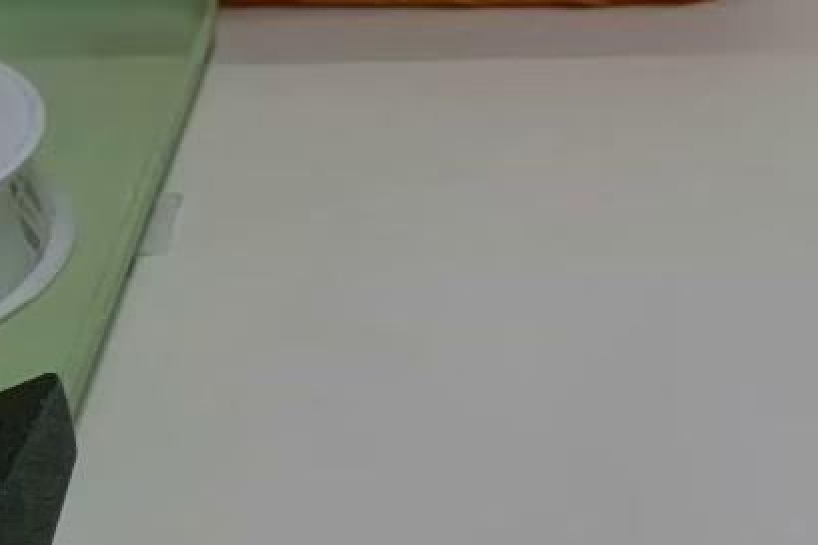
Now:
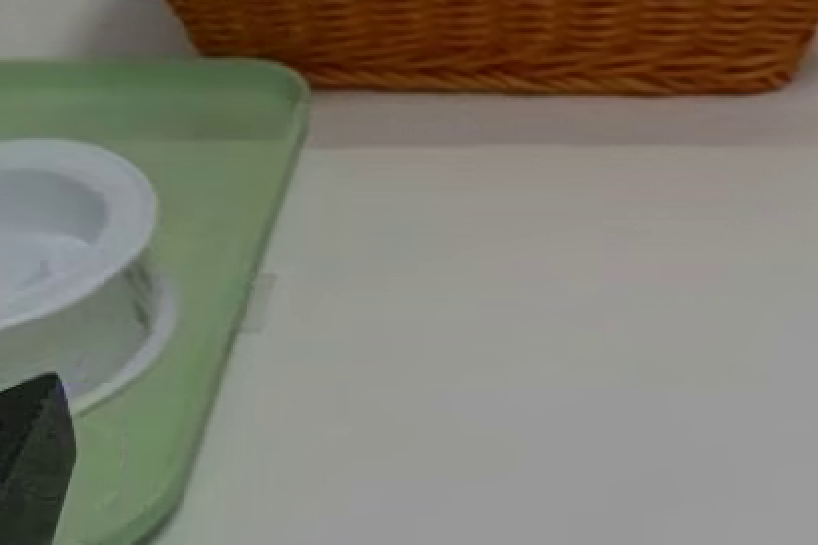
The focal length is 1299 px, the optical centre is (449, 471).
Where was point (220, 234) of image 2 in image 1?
[120, 154]
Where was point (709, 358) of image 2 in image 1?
[647, 270]
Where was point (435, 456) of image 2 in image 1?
[353, 378]
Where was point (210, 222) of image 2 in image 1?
[109, 141]
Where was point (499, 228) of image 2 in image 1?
[422, 142]
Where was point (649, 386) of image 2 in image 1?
[583, 300]
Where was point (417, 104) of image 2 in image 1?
[334, 19]
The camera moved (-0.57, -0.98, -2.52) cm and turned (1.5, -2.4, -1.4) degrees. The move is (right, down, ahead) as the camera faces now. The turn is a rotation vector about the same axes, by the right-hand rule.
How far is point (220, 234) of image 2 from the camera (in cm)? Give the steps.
Match in image 1: (120, 154)
Lens distortion: small
With the camera's turn undone = (120, 154) rotated by (-1.5, 2.4, 1.4) degrees = (186, 185)
Shift in y = 185 − 234 = -49 px
Pixels from centre = 185 − 471 = -286 px
Depth = (focal length × move down − pixels from centre × move ahead) / shift = (1299 × (-0.98) − (-286) × (-2.52)) / (-49) = (-1273.02 − 720.72) / (-49) = -1993.74 / (-49) = 40.7 cm
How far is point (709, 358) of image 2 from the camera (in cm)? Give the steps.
Match in image 1: (647, 270)
Lens distortion: small
With the camera's turn undone = (647, 270) rotated by (-1.5, 2.4, 1.4) degrees = (707, 309)
Shift in y = 309 − 358 = -49 px
Pixels from centre = 309 − 471 = -162 px
Depth = (focal length × move down − pixels from centre × move ahead) / shift = (1299 × (-0.98) − (-162) × (-2.52)) / (-49) = (-1273.02 − 408.24) / (-49) = -1681.26 / (-49) = 34.3 cm
